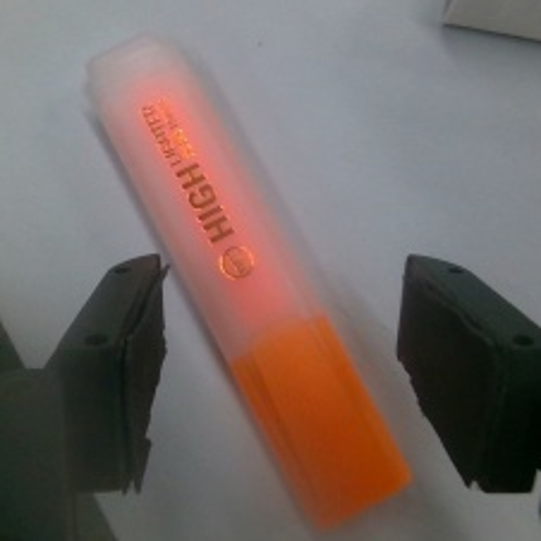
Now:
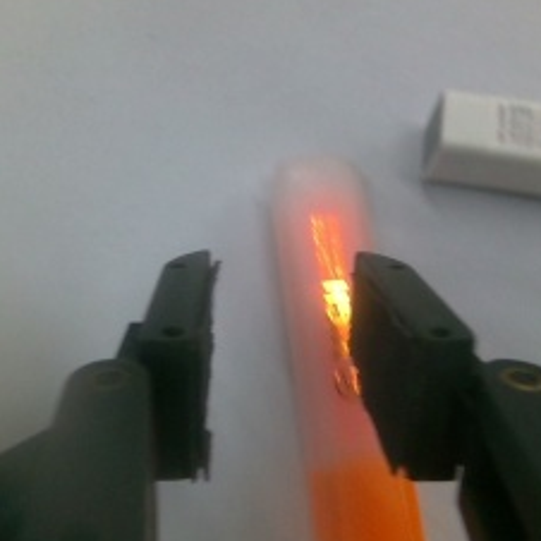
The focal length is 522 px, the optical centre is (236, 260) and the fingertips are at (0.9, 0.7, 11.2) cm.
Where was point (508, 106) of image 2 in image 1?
out of view
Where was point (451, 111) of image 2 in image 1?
out of view
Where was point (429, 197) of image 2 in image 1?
[447, 43]
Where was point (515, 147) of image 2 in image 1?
out of view
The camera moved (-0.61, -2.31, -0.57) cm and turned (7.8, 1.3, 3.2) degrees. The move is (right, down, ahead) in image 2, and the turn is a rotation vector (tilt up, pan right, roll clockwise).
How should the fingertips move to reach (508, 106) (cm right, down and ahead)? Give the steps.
Match in image 1: out of view, so can't triangulate
Depth ≈ 13.9 cm
Right of the camera = (x - centre x) * depth / focal length = (508 - 236) * 13.9 / 522 = 7.2 cm
Down from the camera = (y - centre y) * depth / focal length = (106 - 260) * 13.9 / 522 = -4.1 cm
Offset = (right, down, depth) - fingertips = (7.2, -4.1, 13.9) - (0.9, 0.7, 11.2) = (6.3, -4.8, 2.7) cm
If I closed now, would that point be between the fingertips? no
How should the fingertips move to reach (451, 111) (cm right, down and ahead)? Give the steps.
Match in image 1: out of view, so can't triangulate
Depth ≈ 14.0 cm
Right of the camera = (x - centre x) * depth / focal length = (451 - 236) * 14.0 / 522 = 5.8 cm
Down from the camera = (y - centre y) * depth / focal length = (111 - 260) * 14.0 / 522 = -4.0 cm
Offset = (right, down, depth) - fingertips = (5.8, -4.0, 14.0) - (0.9, 0.7, 11.2) = (4.9, -4.7, 2.8) cm
If I closed now, would that point be between the fingertips? no
